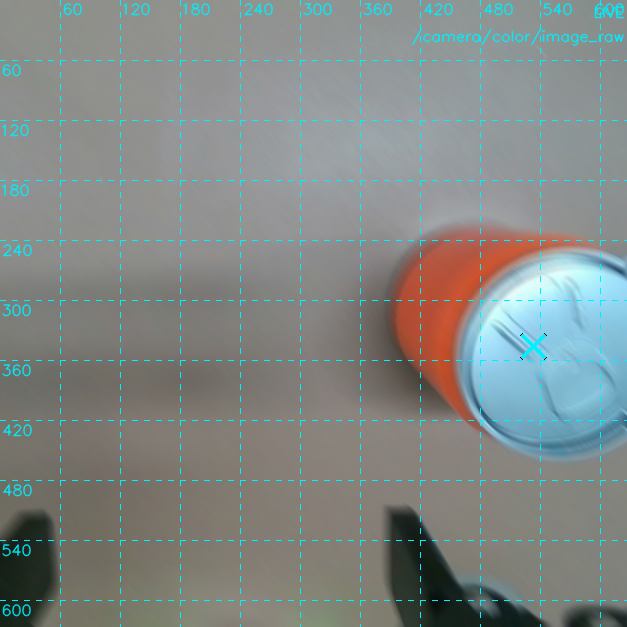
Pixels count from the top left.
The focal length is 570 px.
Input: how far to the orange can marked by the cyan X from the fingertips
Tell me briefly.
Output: 34.9 cm away.
